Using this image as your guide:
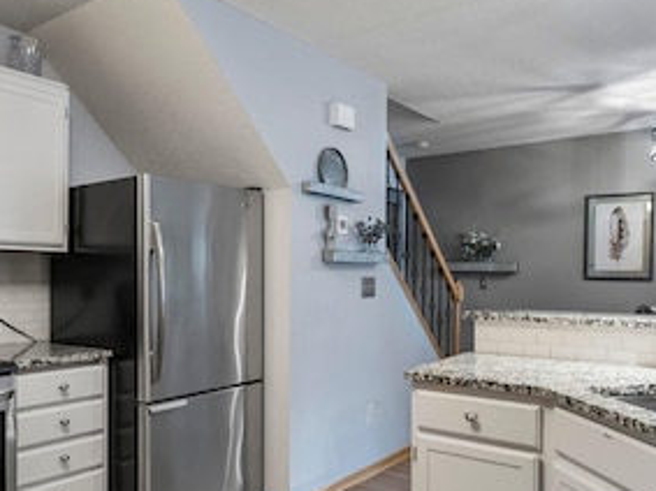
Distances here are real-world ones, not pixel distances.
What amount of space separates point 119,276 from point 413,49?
206cm

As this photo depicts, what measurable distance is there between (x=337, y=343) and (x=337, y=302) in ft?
0.81

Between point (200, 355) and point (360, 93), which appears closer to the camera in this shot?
point (200, 355)

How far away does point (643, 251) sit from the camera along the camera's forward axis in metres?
5.78

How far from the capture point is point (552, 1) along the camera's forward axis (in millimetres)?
3152

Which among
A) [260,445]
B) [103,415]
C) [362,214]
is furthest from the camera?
[362,214]

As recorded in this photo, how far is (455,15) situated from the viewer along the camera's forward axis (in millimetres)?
3293

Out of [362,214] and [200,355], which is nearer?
[200,355]

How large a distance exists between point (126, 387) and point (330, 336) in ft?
4.17

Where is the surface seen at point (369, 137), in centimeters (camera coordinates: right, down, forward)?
(25, -67, 424)

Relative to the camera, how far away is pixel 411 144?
21.2ft

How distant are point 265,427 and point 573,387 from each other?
1858 millimetres

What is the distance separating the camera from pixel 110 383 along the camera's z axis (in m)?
2.97

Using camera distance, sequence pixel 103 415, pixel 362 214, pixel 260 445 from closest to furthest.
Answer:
pixel 103 415 < pixel 260 445 < pixel 362 214

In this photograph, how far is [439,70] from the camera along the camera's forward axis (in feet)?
13.7

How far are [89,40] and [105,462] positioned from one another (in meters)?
2.04

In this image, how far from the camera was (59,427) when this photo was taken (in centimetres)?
273

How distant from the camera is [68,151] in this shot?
10.7 ft

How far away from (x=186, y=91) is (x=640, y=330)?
229 centimetres

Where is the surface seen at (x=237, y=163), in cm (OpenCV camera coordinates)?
(-49, -43, 351)

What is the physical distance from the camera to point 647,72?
14.1ft

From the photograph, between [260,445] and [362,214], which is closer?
[260,445]

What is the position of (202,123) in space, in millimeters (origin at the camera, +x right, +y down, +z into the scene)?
(-653, -615, 3377)
